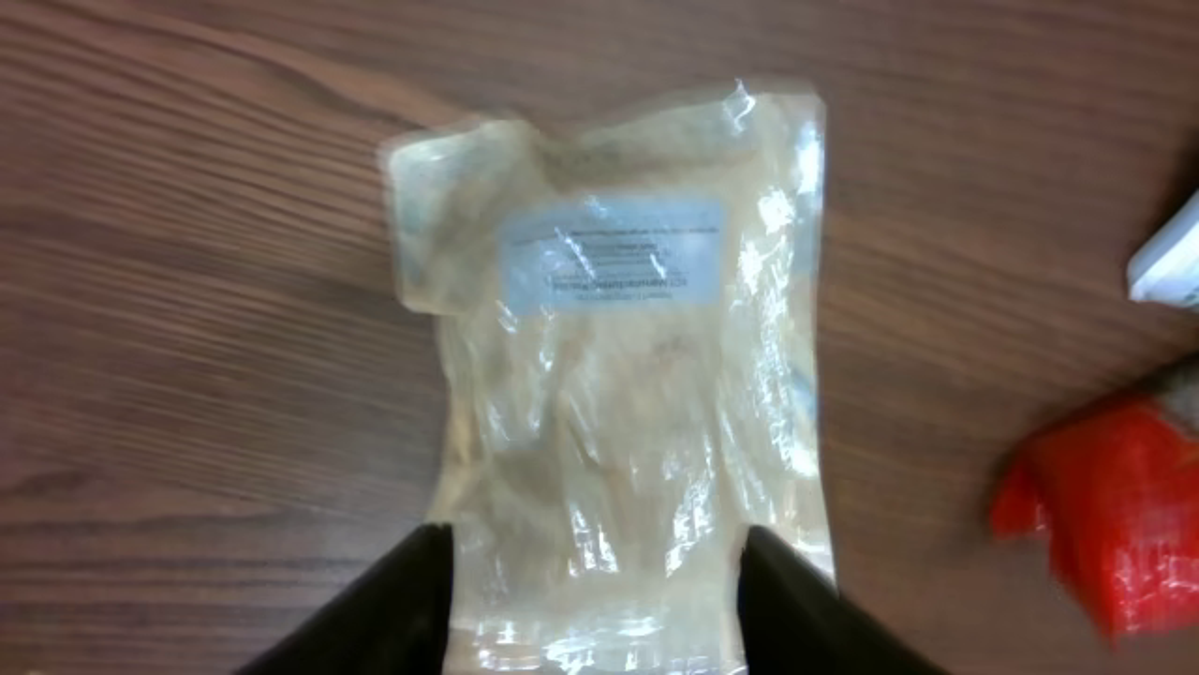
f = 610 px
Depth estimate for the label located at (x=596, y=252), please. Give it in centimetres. 21.2 centimetres.
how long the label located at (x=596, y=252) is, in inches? 3.1 inches.
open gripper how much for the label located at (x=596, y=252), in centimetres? 3.7 centimetres.
